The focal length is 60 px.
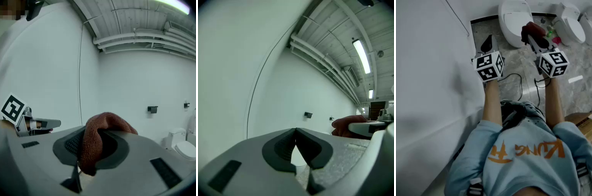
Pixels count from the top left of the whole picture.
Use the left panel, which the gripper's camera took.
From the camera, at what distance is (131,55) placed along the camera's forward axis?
1189 millimetres

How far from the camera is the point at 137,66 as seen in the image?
112.3 centimetres

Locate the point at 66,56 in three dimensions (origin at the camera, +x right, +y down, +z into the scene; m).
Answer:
(-0.338, -0.446, 0.491)

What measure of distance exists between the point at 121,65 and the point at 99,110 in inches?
47.54

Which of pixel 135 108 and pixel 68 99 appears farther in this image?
pixel 135 108

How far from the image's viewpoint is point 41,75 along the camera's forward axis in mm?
297

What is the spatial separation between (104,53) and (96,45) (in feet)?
1.14

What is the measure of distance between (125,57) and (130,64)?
267mm

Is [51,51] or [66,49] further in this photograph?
[66,49]

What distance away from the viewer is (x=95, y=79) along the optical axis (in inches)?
48.41

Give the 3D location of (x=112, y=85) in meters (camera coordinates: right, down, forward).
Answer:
(0.332, -0.277, 1.306)

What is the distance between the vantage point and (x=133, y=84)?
1.14 m

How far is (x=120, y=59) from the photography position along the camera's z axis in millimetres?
1295

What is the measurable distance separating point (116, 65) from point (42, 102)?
5.147 feet

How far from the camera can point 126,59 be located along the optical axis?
4.032 ft

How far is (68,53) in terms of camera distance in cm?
51.2

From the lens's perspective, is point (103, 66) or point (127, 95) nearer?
point (127, 95)
